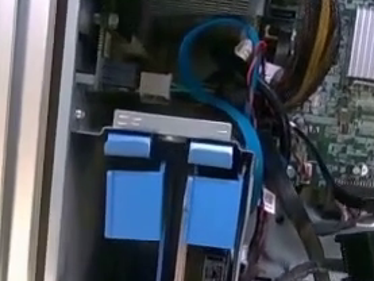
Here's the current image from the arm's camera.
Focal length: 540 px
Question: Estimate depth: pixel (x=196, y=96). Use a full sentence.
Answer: The z-distance from the camera to pixel (x=196, y=96) is 263mm.

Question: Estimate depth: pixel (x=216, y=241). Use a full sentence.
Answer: The z-distance from the camera to pixel (x=216, y=241) is 201mm.

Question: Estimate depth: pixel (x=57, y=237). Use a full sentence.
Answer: The z-distance from the camera to pixel (x=57, y=237) is 191mm.

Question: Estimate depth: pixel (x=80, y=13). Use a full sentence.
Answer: The z-distance from the camera to pixel (x=80, y=13) is 190mm.

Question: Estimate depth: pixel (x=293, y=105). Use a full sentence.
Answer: The z-distance from the camera to pixel (x=293, y=105) is 272mm.

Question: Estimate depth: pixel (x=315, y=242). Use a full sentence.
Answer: The z-distance from the camera to pixel (x=315, y=242) is 232mm.

